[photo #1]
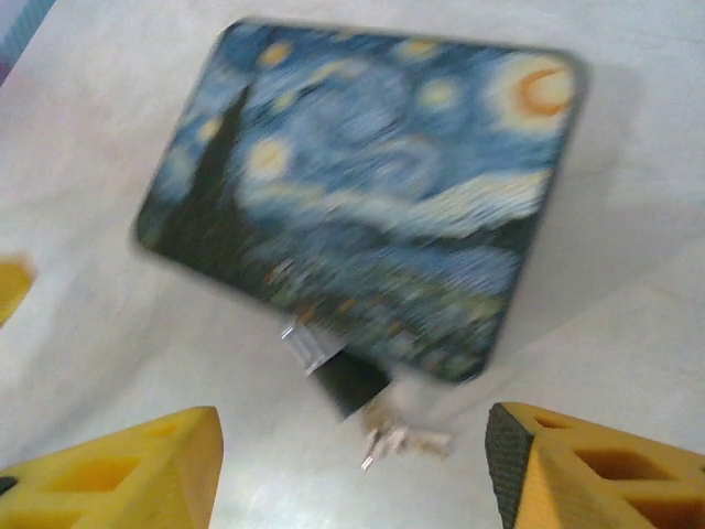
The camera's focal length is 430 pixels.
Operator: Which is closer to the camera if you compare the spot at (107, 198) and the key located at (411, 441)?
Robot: key located at (411, 441)
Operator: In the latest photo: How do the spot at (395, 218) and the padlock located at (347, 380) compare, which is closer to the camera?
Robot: spot at (395, 218)
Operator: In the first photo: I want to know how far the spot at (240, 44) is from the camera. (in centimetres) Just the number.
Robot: 21.3
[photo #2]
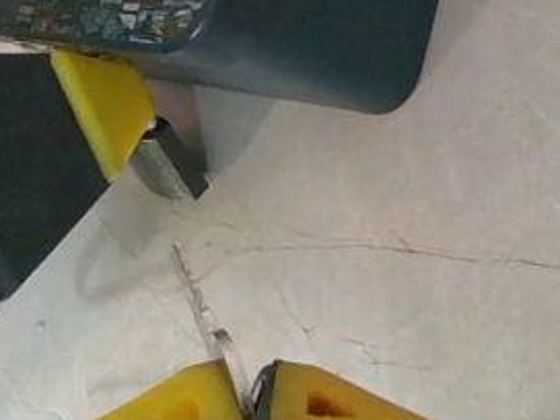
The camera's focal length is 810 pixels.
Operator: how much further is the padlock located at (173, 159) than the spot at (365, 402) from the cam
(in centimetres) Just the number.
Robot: 16.8
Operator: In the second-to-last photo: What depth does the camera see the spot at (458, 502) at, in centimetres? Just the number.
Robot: 19.9
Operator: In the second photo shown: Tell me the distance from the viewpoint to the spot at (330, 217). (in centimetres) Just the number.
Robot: 22.7
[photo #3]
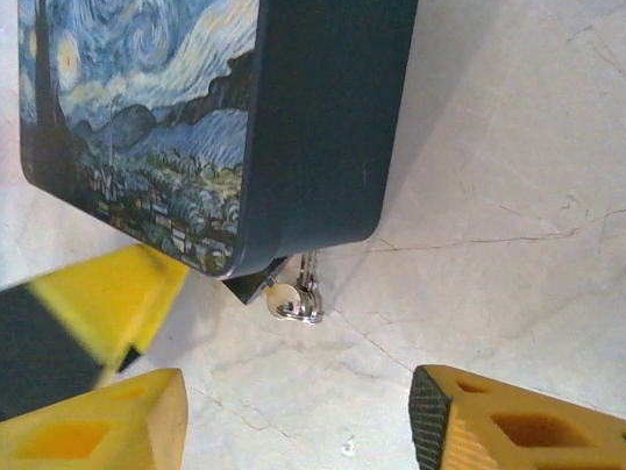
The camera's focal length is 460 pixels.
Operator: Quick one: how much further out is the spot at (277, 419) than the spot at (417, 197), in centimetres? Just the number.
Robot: 6.1
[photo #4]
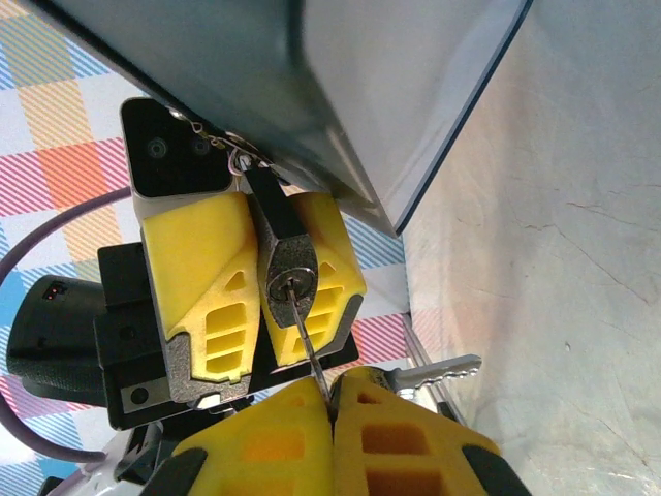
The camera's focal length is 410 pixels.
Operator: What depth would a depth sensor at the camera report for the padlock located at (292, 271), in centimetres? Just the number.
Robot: 9.4
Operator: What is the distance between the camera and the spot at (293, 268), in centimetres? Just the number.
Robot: 9.4
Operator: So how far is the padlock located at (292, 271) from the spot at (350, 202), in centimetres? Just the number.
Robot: 3.5
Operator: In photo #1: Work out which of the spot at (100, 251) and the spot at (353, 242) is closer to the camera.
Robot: spot at (353, 242)
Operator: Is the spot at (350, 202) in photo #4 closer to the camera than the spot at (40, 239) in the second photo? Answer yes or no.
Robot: yes
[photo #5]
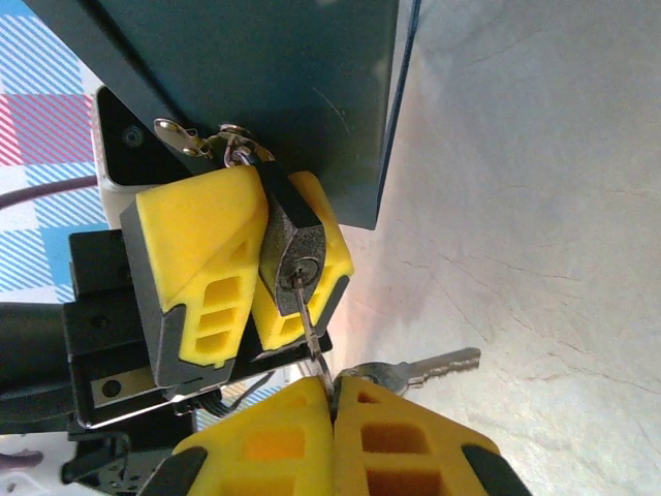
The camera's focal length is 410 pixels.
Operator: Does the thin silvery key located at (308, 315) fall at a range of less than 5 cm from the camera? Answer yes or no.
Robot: no
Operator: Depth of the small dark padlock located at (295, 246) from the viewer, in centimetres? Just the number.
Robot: 9.6
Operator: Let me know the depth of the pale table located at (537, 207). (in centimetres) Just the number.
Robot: 15.8
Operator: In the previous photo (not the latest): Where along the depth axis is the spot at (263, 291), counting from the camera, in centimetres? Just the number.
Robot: 9.9
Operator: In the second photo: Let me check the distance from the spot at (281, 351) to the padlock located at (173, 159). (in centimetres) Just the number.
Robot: 6.7
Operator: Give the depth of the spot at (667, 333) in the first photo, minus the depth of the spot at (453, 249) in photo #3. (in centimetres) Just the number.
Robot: 2.5
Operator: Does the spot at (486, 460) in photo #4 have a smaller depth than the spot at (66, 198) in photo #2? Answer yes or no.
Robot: yes
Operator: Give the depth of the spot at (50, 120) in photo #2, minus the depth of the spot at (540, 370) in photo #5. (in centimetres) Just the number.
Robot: 3.1
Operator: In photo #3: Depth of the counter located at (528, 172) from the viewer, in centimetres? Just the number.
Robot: 14.4
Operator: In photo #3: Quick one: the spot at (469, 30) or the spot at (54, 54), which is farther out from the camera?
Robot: spot at (54, 54)
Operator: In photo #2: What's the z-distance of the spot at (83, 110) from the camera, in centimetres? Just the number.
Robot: 20.3
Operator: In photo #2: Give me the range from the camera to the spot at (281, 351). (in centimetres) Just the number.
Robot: 23.3
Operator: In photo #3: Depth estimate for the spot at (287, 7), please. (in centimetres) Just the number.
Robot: 11.1
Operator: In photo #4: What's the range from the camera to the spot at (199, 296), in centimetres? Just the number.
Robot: 9.5
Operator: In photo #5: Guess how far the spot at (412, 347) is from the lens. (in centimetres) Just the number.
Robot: 27.1
